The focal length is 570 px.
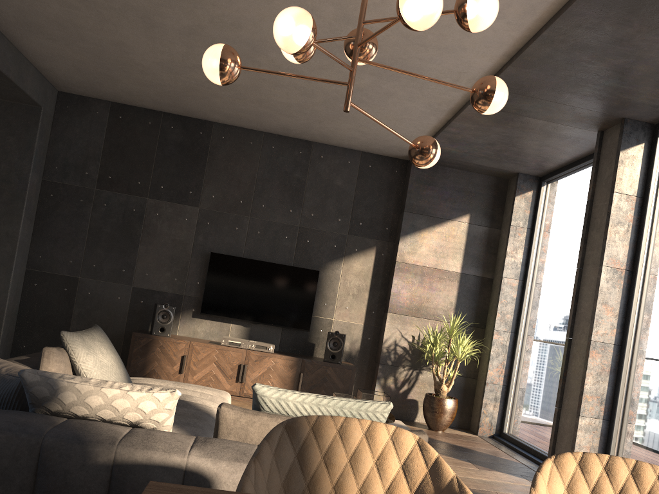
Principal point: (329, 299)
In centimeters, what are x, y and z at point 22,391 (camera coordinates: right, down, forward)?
(-105, 31, 194)

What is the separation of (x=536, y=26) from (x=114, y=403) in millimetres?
3316

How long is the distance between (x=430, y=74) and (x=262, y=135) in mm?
2700

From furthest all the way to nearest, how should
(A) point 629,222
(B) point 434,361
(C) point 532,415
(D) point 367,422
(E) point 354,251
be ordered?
(E) point 354,251, (B) point 434,361, (C) point 532,415, (A) point 629,222, (D) point 367,422

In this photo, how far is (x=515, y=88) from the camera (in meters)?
4.35

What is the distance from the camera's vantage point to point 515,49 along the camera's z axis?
12.7ft

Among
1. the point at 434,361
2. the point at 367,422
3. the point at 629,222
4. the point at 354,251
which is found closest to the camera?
the point at 367,422

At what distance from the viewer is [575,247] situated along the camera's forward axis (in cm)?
553

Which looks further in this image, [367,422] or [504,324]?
[504,324]

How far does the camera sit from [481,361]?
6.69m

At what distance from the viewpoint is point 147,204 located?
649 centimetres

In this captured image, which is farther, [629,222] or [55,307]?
[55,307]

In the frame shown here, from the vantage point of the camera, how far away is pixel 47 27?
15.6ft

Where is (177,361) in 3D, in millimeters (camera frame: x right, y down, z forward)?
(-1607, 663, 5999)

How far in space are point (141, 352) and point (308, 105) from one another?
10.0ft

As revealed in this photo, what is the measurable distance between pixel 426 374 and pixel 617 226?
9.25 feet

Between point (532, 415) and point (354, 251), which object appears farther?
point (354, 251)

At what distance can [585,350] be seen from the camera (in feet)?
15.1

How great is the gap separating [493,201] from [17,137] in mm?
5350

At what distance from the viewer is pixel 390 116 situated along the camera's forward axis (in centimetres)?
549

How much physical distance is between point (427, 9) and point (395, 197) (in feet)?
15.0

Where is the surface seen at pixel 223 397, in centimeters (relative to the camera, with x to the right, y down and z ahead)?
(-78, 72, 419)

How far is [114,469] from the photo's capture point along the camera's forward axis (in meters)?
1.69
